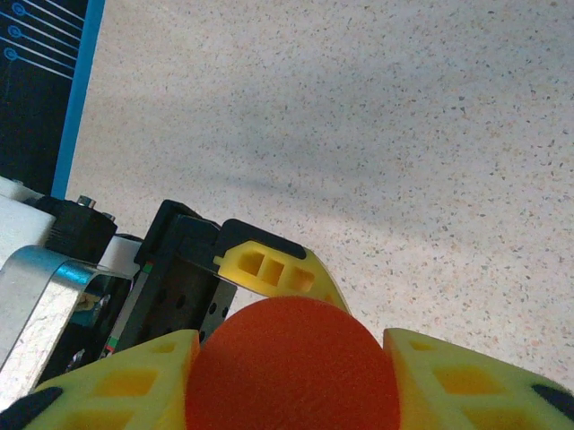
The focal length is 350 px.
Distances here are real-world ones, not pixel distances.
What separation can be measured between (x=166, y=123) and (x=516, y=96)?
1.326 ft

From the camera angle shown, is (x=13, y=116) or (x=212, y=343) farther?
(x=13, y=116)

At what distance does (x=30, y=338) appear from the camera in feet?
0.294

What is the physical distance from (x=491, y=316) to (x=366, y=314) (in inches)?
3.78

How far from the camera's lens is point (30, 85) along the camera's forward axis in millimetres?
602

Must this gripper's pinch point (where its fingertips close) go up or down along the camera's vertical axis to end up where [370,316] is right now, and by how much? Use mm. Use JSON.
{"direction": "down", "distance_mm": 51}

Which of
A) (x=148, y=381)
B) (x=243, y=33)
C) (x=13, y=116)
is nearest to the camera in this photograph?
(x=148, y=381)

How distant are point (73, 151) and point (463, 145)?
2.019ft

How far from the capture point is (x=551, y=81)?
250 millimetres

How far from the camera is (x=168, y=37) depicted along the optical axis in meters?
0.496

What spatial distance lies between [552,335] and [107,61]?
681mm

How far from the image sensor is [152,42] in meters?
0.514

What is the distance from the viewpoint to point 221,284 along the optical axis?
194mm

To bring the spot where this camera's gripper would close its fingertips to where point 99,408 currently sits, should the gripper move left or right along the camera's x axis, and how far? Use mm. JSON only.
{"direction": "left", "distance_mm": 33}

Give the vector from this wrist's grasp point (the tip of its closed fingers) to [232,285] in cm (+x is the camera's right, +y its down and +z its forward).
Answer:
(-3.4, 0.5, 11.3)

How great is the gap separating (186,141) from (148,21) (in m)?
0.226

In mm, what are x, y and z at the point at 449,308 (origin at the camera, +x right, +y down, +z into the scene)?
(125, 70, 271)

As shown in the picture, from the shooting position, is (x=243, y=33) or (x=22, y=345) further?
(x=243, y=33)

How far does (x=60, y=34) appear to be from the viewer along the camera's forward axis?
2.051 feet

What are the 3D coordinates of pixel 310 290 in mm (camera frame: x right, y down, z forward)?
(10, 31, 150)

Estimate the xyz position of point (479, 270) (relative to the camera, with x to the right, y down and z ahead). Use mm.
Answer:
(144, 40, 263)

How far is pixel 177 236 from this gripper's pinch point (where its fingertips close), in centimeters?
9.0

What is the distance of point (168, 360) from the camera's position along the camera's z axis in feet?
0.240

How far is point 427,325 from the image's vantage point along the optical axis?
27.8cm

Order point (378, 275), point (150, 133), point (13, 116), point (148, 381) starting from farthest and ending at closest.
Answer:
point (13, 116) > point (150, 133) > point (378, 275) > point (148, 381)

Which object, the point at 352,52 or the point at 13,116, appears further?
the point at 13,116

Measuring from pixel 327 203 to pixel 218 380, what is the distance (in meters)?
0.269
